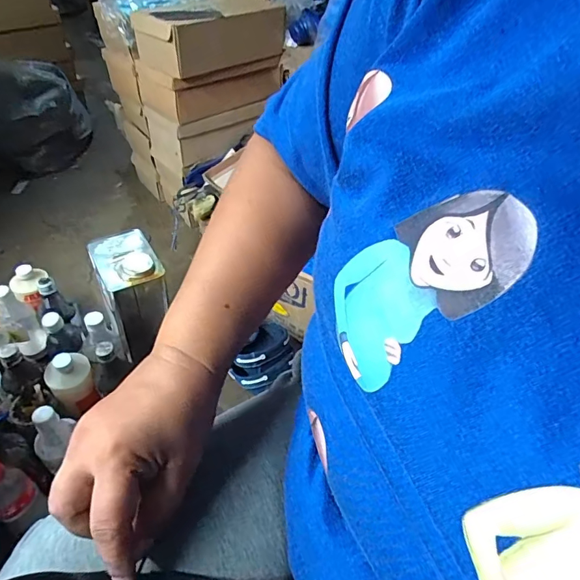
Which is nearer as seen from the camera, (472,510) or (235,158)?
(472,510)

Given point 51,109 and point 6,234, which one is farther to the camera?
point 51,109

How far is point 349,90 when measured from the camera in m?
0.24

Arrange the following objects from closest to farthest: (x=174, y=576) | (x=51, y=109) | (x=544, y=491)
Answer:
(x=544, y=491) < (x=174, y=576) < (x=51, y=109)

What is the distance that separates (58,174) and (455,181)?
1468 mm

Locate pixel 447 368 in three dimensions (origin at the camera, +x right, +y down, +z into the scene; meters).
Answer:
(0.053, 0.027, 0.150)

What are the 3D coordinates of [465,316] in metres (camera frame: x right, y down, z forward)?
(0.059, 0.009, 0.150)

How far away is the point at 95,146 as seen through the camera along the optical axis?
1482 mm

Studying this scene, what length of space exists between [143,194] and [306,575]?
1264 millimetres

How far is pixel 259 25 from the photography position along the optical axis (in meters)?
0.98

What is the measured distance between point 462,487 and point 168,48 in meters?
0.96

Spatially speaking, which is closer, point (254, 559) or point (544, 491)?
point (544, 491)

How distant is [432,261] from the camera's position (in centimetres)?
15.9

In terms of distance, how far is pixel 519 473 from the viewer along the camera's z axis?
12.9cm

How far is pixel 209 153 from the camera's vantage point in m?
1.09

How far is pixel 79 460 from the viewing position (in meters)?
0.23

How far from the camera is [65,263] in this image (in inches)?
41.61

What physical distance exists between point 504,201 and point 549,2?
0.217 ft

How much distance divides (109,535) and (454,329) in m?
0.20

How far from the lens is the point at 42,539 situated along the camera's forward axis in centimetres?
27.5

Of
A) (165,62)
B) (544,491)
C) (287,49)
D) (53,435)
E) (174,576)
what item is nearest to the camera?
(544,491)

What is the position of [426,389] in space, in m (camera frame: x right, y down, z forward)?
(0.046, 0.034, 0.152)

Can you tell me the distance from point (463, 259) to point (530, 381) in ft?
0.15
